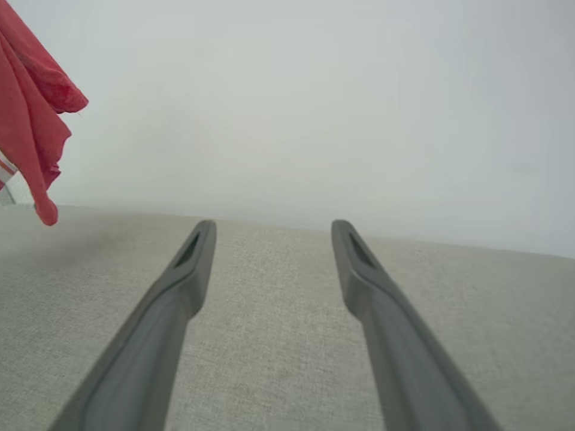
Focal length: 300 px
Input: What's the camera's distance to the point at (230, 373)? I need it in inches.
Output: approximately 9.1 inches
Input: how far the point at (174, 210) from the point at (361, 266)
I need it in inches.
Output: approximately 25.1 inches
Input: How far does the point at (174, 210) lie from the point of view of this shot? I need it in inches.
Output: approximately 25.9 inches
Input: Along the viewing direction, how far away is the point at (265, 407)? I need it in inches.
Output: approximately 8.3 inches
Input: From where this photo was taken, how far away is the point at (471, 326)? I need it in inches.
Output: approximately 11.0 inches
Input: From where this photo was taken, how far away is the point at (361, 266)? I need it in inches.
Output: approximately 3.4 inches
